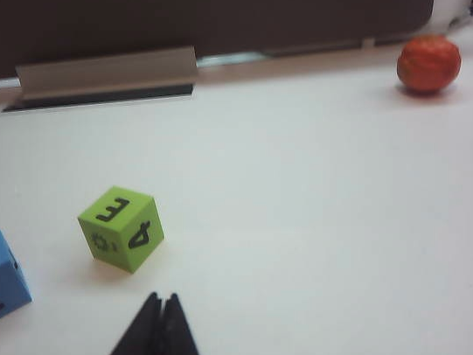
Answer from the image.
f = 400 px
1. how far is the green block seen at column 121, row 226 in front of gripper along the direction its pointing
Give it in cm.
19.2 cm
2. Is the gripper more to the left than the green block seen at column 121, row 226 is? (Y/N)
N
